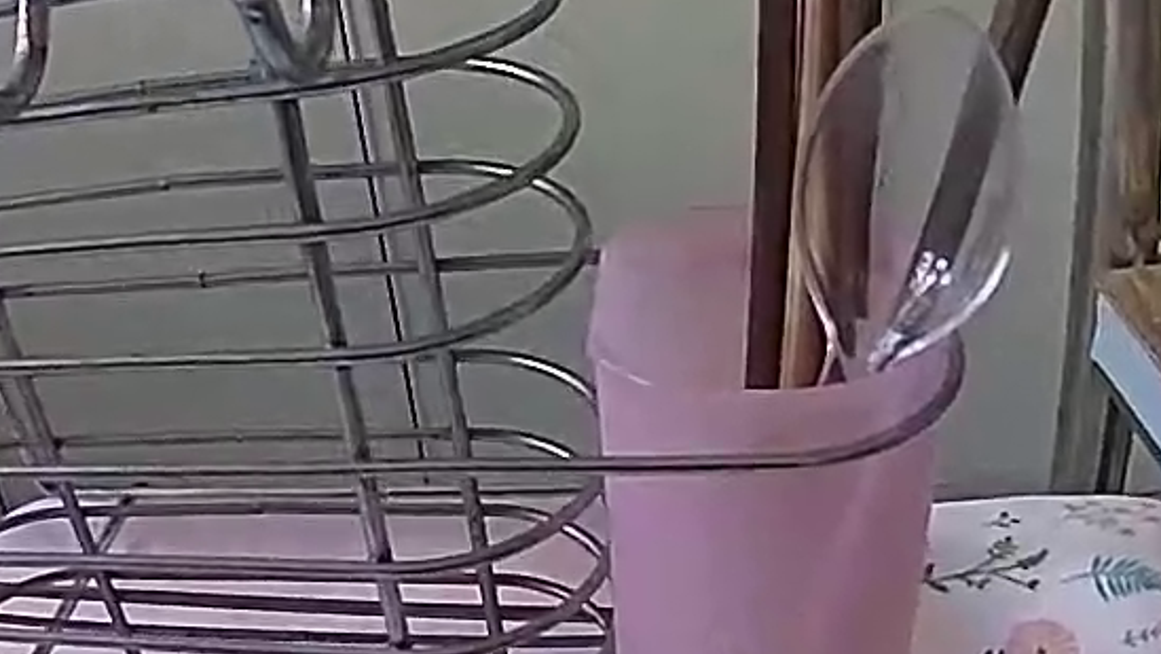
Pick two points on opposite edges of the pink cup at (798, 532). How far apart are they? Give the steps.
Physical size ≈ 5.0 cm
Endpoints: (610, 543), (927, 525)
Apparent size = √((927 - 610)² + (543 - 525)²) = 318 px
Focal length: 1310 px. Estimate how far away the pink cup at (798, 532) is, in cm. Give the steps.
Depth = focal length · physical size / apparent size = 1310 · 5.0 / 318 = 20.6 cm
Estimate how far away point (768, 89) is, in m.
0.210
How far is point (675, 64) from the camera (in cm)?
92.9
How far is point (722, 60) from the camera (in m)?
0.925
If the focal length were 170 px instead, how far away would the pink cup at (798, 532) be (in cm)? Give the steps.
Depth = focal length · physical size / apparent size = 170 · 5.0 / 318 = 2.7 cm
